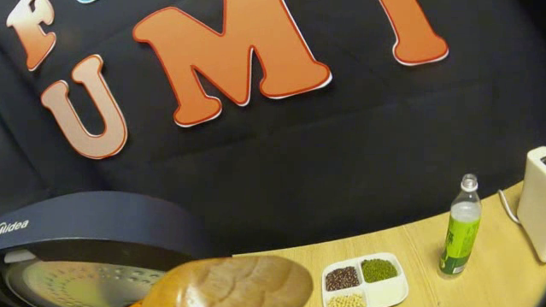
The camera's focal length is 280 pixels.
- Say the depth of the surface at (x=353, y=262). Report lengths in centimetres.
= 54.4
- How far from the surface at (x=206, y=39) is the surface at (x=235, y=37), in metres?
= 0.066
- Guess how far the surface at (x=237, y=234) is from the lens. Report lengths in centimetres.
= 72.0
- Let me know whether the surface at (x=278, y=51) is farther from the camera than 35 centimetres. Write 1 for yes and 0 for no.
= 1
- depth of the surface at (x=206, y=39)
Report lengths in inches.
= 21.8
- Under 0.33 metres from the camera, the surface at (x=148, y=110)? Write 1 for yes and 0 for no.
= 0
